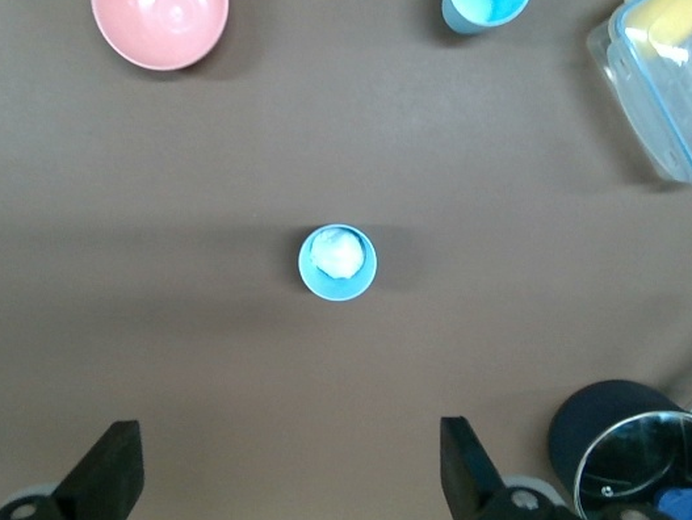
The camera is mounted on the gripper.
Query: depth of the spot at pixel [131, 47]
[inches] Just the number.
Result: 19.6
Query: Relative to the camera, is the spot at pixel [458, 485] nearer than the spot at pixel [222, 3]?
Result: Yes.
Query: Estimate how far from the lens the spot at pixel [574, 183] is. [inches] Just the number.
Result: 22.3
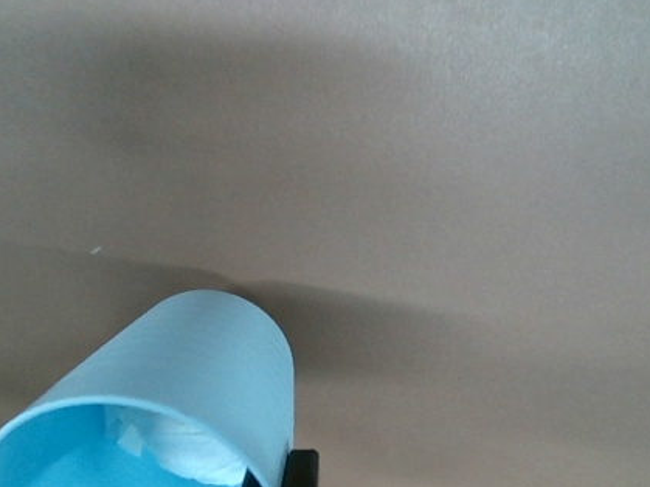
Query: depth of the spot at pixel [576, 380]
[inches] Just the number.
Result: 9.0
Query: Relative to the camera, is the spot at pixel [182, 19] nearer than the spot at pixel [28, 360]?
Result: Yes.
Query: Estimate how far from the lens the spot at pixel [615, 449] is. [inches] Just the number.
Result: 9.3
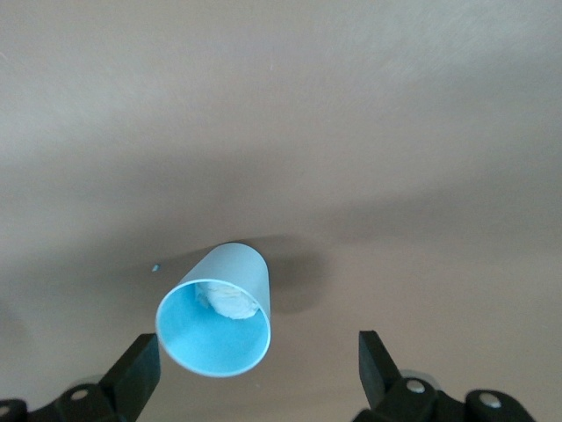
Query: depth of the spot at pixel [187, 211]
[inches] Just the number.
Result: 11.3
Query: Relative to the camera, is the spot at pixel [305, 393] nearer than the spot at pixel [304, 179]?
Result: No.
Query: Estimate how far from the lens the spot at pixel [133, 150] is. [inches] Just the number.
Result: 10.7
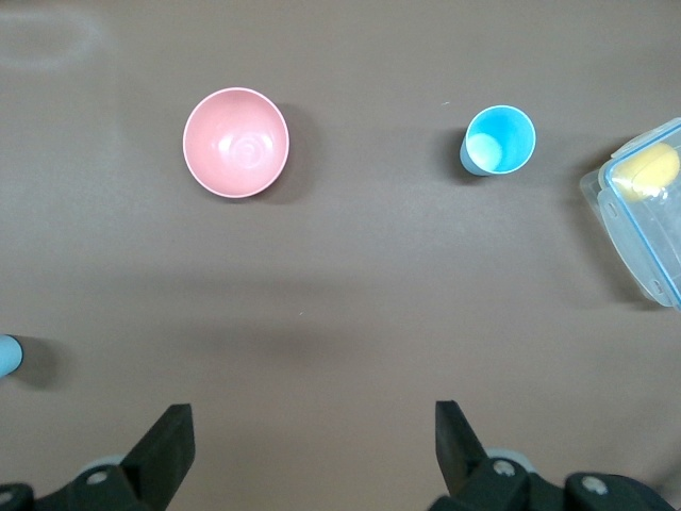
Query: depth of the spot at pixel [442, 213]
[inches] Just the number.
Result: 21.4
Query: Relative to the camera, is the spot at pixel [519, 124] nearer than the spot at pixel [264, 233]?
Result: Yes.
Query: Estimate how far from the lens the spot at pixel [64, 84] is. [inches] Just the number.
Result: 22.6
